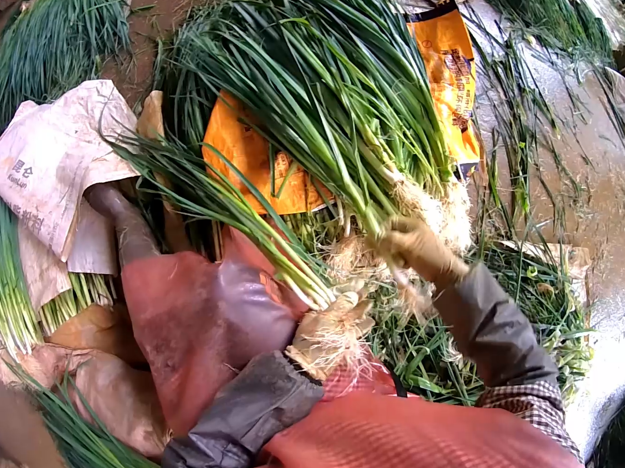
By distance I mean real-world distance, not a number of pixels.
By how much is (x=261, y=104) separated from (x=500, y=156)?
30.80 inches

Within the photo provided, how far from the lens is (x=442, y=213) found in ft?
1.91

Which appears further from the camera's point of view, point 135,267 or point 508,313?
point 135,267

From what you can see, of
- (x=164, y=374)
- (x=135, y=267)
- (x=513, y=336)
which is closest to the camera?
(x=513, y=336)

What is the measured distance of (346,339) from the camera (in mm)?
348

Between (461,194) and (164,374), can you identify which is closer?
(164,374)

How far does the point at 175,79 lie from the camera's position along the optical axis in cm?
65.7

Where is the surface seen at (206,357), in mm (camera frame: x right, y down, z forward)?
(-147, 168, 350)

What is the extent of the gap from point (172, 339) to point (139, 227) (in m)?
0.36

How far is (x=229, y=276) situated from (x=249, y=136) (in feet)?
1.11

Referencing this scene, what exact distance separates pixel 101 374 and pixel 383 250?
2.539 feet

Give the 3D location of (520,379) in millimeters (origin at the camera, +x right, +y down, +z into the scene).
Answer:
(268, 187, 262)

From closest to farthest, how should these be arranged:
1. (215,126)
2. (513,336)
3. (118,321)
1. (513,336)
2. (215,126)
3. (118,321)

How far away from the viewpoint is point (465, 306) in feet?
1.09

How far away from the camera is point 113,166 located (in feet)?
2.03

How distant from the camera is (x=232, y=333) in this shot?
1.158 feet

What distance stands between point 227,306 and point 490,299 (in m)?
0.35

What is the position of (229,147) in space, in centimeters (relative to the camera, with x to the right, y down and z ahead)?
(-17.6, -18.2, 57.2)

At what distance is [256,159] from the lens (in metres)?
0.58

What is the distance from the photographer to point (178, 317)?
356 millimetres

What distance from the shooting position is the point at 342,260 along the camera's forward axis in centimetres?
60.0

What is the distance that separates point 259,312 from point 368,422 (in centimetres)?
19.8

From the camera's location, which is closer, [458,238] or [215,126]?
[215,126]
